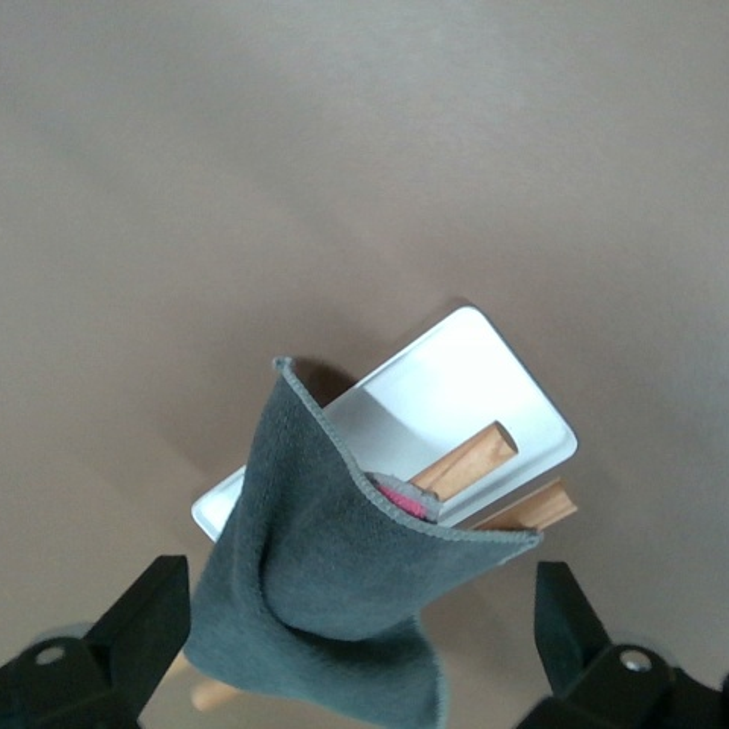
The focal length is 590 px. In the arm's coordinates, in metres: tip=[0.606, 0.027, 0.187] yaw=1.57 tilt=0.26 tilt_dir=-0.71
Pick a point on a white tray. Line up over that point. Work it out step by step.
White tray: pixel (459, 380)
Where the gripper would land: (403, 483)
Offset right in the picture ≈ 0.012 m
Offset up in the picture ≈ 0.003 m
Picture right, in the arm's axes = (cos(yaw), sin(yaw)) = (cos(1.57), sin(1.57)) = (0.001, 1.000)
Picture up, in the arm's axes = (-sin(yaw), cos(yaw)) = (-1.000, 0.001)
Move = offset right × picture right + offset up × picture up = 0.012 × (0.001, 1.000) + 0.003 × (-1.000, 0.001) = (-0.003, 0.012) m
New position = tip + move = (0.606, 0.027) + (-0.003, 0.012) = (0.603, 0.039) m
Length of the move = √((-0.003)² + 0.012²) = 0.012 m
Lined up already (within 0.02 m)? 0.012 < 0.02, so yes
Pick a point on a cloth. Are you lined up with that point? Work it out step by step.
Cloth: pixel (321, 576)
Where the gripper would land: (403, 483)
Offset right in the picture ≈ -0.032 m
Offset up in the picture ≈ -0.039 m
Picture right, in the arm's axes = (cos(yaw), sin(yaw)) = (cos(1.57), sin(1.57)) = (0.001, 1.000)
Picture up, in the arm's axes = (-sin(yaw), cos(yaw)) = (-1.000, 0.001)
Move = offset right × picture right + offset up × picture up = -0.032 × (0.001, 1.000) + (-0.039) × (-1.000, 0.001) = (0.039, -0.032) m
New position = tip + move = (0.606, 0.027) + (0.039, -0.032) = (0.645, -0.005) m
Length of the move = √(0.039² + (-0.032)²) = 0.050 m
Lined up (within 0.02 m)? 0.050 ≥ 0.02, so no
